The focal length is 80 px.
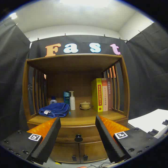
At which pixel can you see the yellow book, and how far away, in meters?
[97, 94], 0.557 meters

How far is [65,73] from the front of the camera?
28.68 inches

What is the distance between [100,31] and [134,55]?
1.061 meters

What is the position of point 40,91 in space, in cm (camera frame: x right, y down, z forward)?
(-33.5, 6.2, 52.8)

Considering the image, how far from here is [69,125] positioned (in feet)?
1.060

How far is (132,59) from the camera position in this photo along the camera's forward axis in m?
1.314

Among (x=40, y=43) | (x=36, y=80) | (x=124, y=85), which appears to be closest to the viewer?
(x=124, y=85)

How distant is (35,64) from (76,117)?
1.558ft

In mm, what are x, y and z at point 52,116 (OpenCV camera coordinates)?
(-195, 233, 410)

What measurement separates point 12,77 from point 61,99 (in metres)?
0.708

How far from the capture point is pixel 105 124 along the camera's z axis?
0.104m

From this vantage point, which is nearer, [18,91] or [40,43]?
[18,91]

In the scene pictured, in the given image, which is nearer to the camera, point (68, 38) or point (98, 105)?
point (98, 105)

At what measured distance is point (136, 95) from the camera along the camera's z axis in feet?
3.821

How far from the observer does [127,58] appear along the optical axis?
4.299 feet

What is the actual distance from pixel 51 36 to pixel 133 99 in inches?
85.58

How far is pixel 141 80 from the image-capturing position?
1231mm

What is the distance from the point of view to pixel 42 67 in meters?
0.480
